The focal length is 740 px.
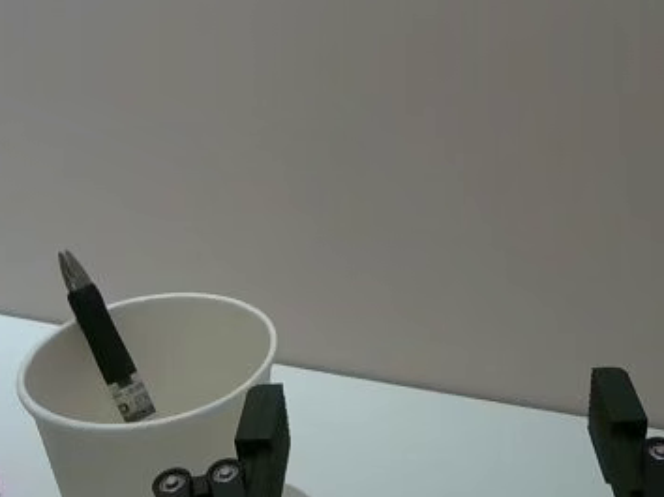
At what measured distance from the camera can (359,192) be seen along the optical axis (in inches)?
16.37

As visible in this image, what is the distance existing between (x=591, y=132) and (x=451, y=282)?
120mm

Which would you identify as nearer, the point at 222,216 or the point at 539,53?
the point at 539,53

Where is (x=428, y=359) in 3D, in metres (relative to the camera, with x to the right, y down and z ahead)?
(0.059, 0.067, 0.452)

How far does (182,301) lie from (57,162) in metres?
0.201

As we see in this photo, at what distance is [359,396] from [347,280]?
70 mm

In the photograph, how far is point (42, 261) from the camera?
0.527 m

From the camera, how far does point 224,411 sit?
0.262 metres

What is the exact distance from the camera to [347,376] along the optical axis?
479mm

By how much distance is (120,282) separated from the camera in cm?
51.0

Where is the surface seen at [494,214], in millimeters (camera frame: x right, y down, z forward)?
(88, -18, 392)

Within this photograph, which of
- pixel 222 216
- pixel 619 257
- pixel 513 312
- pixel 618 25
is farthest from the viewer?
pixel 222 216

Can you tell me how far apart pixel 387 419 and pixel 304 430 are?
4.7 cm

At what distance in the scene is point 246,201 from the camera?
446 millimetres

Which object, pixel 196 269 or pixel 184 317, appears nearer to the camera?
pixel 184 317

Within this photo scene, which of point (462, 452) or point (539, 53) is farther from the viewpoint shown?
point (462, 452)

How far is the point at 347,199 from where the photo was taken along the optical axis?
0.421 m

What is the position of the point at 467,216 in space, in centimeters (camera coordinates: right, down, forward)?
(7.4, -1.7, 39.8)

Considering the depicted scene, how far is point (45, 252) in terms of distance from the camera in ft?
1.716

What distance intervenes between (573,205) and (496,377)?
0.124 meters

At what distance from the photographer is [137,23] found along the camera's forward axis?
416mm

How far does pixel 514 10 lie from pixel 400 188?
4.57 inches

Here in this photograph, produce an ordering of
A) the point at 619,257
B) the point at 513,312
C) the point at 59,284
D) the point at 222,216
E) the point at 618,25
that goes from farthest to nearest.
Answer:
the point at 59,284 → the point at 222,216 → the point at 513,312 → the point at 619,257 → the point at 618,25
